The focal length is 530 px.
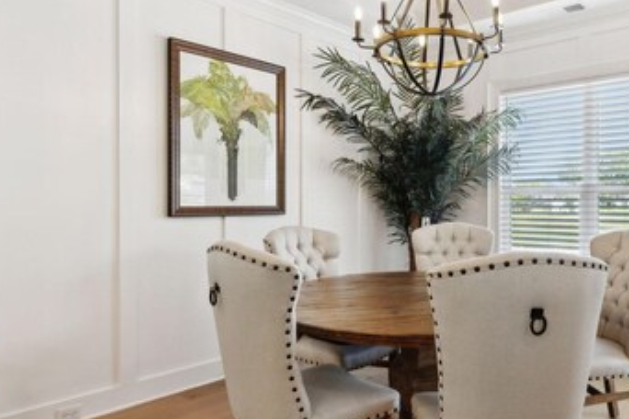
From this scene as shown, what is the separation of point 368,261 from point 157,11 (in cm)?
251

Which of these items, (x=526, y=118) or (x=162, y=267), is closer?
(x=162, y=267)

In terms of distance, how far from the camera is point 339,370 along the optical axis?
2256mm

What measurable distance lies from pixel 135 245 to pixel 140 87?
0.95 metres

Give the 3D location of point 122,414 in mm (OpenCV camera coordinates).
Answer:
(-1041, 1162, 3245)

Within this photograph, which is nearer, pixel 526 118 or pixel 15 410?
pixel 15 410

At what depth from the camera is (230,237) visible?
3820mm

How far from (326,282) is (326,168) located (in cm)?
164

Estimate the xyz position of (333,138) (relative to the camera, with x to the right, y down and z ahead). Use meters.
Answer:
(0.19, -0.59, 4.46)

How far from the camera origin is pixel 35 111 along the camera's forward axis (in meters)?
3.05

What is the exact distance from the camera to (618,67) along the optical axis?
356 cm

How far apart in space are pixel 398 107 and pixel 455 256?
6.00 feet

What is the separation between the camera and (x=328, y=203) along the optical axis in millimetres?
4430

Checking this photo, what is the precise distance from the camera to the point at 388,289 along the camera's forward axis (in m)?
2.62

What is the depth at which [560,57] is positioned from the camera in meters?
3.94

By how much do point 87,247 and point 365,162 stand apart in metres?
2.15

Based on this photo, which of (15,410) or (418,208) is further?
(418,208)

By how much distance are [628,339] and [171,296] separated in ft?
8.81

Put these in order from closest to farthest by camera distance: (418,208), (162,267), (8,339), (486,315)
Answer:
(486,315)
(8,339)
(162,267)
(418,208)

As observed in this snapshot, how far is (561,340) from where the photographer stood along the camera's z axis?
4.43ft

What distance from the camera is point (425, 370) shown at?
2235 millimetres

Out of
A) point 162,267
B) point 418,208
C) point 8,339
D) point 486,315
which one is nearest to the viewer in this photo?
point 486,315

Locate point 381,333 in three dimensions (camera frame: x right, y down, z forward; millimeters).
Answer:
(233, 415, 1739)
